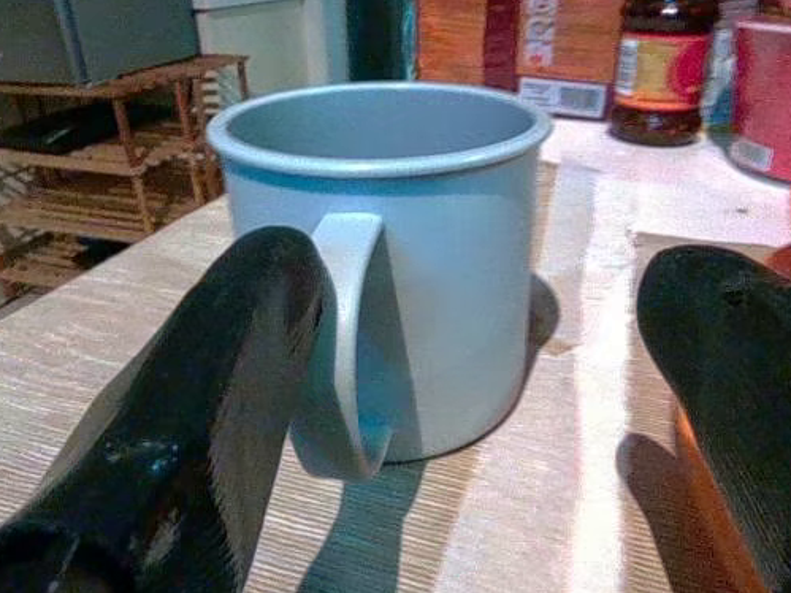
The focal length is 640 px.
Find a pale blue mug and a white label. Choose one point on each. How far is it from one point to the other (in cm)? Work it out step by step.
Pale blue mug: pixel (408, 179), depth: about 12.5 cm
White label: pixel (563, 97), depth: about 46.4 cm
Difference across the image: about 12.8 cm
Depth difference = 46.4 - 12.5 = 33.9 cm
Distance = sqrt(difference across the image^2 + depth difference^2) = sqrt(12.8^2 + 33.9^2) = 36.2 cm
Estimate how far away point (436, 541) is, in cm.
14.3
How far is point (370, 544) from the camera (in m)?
0.143
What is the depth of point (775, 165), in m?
0.341
